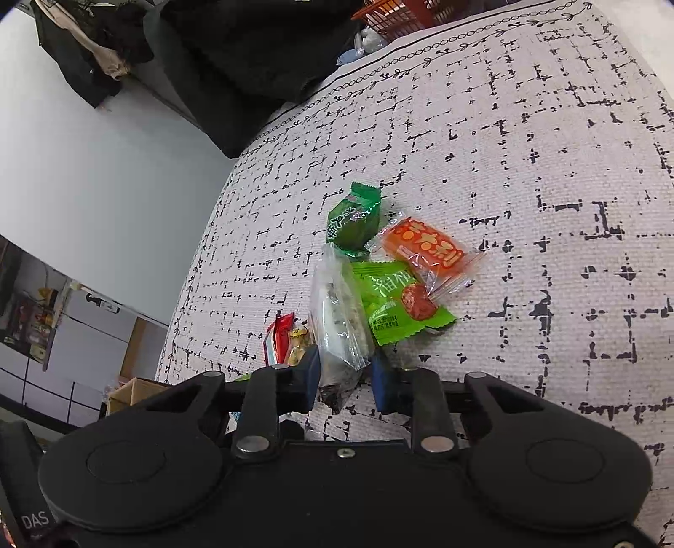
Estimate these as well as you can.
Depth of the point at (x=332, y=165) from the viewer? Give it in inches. 12.2 in
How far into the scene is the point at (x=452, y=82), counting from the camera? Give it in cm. 23.7 cm
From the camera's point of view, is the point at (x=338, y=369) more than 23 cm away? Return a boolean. false
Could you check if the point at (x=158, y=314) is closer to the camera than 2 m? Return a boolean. true
